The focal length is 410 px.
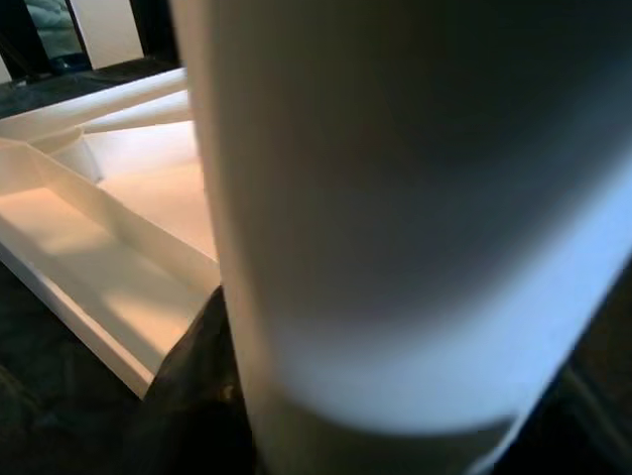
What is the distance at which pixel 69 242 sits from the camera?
0.22 m

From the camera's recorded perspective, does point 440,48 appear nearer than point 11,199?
Yes

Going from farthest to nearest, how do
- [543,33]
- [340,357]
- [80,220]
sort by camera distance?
[80,220], [340,357], [543,33]

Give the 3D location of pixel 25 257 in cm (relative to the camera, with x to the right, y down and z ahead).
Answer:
(-14.6, 1.0, 20.4)

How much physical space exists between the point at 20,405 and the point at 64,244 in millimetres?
96

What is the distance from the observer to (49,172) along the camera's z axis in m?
0.26

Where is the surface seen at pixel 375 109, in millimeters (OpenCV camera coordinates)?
(6, -14, 43)

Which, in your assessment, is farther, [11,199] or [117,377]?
[11,199]

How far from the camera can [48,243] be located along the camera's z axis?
21.8 centimetres

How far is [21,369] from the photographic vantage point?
157mm

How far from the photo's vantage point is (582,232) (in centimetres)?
5.2

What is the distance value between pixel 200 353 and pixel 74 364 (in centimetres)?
12.5

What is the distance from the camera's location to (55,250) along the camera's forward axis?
8.39 inches

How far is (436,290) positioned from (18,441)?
154 millimetres

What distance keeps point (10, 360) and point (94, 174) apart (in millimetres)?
146

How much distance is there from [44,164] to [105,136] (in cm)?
4.3

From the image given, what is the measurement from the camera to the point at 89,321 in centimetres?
15.6

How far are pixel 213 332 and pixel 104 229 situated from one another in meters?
0.20

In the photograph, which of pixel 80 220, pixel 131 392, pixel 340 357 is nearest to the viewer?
pixel 340 357

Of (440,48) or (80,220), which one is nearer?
(440,48)

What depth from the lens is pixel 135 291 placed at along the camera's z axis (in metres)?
0.19

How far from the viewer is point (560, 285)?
5.6 centimetres

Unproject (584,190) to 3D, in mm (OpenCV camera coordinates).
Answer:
(32, -6, 49)
